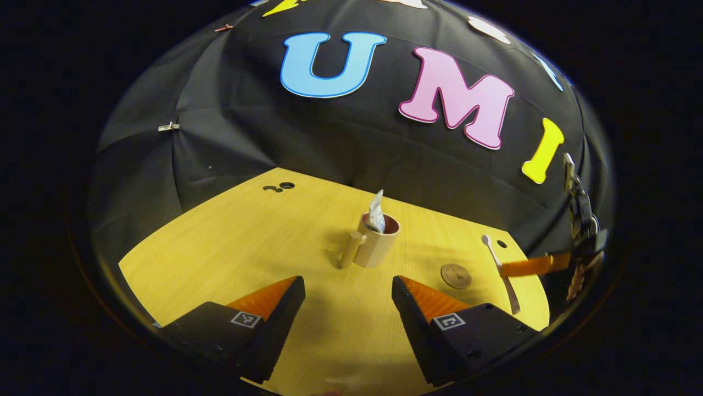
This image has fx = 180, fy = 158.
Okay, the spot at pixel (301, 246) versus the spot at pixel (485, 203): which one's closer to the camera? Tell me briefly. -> The spot at pixel (301, 246).
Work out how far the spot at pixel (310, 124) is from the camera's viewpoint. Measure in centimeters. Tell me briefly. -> Estimated at 51.1 centimetres.
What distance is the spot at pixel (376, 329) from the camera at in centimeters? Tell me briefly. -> Looks like 19.3 centimetres.
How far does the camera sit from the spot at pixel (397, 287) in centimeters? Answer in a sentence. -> I'd say 12.6 centimetres.
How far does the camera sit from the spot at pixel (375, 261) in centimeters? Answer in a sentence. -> I'd estimate 30.8 centimetres.
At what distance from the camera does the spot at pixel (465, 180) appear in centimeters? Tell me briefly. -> Roughly 49.1 centimetres from the viewpoint.
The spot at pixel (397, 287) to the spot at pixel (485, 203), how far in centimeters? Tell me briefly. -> approx 61.3 centimetres
